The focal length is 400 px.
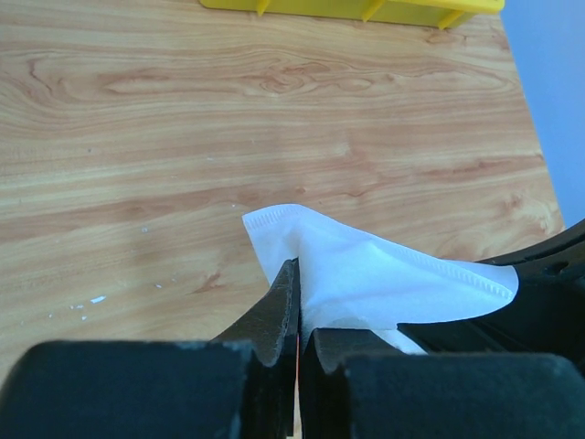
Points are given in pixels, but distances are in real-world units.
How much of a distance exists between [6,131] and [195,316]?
16.9 centimetres

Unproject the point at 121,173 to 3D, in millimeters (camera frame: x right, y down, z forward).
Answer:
(-119, -32, 278)

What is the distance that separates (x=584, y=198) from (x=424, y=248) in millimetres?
346

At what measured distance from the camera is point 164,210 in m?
0.287

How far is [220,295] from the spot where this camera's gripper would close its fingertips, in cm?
15.9

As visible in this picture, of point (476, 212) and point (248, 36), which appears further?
point (476, 212)

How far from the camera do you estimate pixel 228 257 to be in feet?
0.992

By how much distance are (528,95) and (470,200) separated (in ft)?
0.931

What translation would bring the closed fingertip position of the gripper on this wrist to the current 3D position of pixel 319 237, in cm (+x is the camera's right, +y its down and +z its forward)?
(0.7, -1.2, 0.0)

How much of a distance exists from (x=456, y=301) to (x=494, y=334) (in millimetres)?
44

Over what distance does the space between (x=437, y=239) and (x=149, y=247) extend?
11.32 inches

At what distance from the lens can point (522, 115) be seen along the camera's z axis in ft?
1.783

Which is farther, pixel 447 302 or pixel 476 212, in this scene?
pixel 476 212

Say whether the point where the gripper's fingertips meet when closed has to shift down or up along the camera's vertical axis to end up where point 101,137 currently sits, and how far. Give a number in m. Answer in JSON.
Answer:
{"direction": "up", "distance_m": 0.076}

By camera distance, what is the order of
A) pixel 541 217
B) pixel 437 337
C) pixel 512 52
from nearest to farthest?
pixel 437 337 < pixel 541 217 < pixel 512 52

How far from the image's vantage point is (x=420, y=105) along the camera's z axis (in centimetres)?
44.4

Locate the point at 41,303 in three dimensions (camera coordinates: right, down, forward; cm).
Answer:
(-15.2, 5.1, 24.1)

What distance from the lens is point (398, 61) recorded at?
0.440 metres

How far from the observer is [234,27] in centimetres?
34.7

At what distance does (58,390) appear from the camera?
3.1 cm

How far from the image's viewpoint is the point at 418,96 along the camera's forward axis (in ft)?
1.460

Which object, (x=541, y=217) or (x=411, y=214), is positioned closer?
(x=411, y=214)

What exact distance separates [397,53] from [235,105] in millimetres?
220

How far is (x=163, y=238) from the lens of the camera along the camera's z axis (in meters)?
0.283

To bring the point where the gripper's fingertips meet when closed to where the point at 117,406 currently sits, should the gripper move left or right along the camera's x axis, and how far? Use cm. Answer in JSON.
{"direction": "left", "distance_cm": 1.6}

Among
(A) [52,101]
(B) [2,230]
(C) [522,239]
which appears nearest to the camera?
(B) [2,230]

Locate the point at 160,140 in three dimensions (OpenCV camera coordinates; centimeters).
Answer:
(-9.8, -5.9, 29.6)
